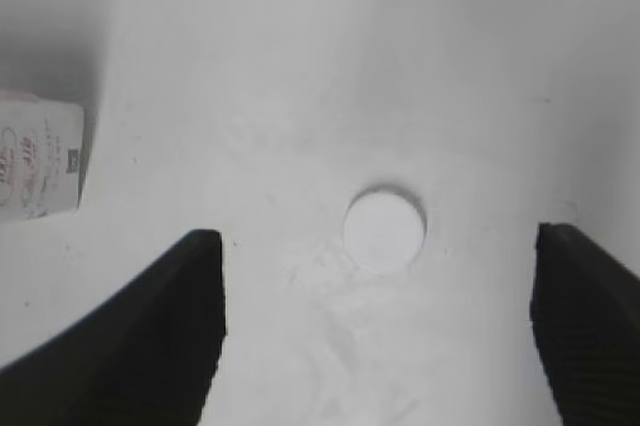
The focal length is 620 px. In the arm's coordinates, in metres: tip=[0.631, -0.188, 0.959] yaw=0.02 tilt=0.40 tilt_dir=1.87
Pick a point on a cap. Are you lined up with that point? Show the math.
Cap: at (377, 256)
Going straight down, the gripper lands at: (415, 180)
Gap right in the picture: about -0.019 m
Gap up in the picture: about -0.036 m
Picture right, in the arm's axes = (cos(yaw), sin(yaw)) = (cos(0.02), sin(0.02)) = (1.000, 0.020)
Picture up, in the arm's axes = (-sin(yaw), cos(yaw)) = (-0.020, 1.000)
Move = gap right * picture right + gap up * picture up = -0.019 * (1.000, 0.020) + (-0.036) * (-0.020, 1.000) = (-0.018, -0.036) m
New position = tip + move = (0.631, -0.188) + (-0.018, -0.036) = (0.613, -0.224) m
Length of the move = sqrt((-0.018)^2 + (-0.036)^2) = 0.040 m
Lined up (within 0.02 m)? 0.040 >= 0.02, so no
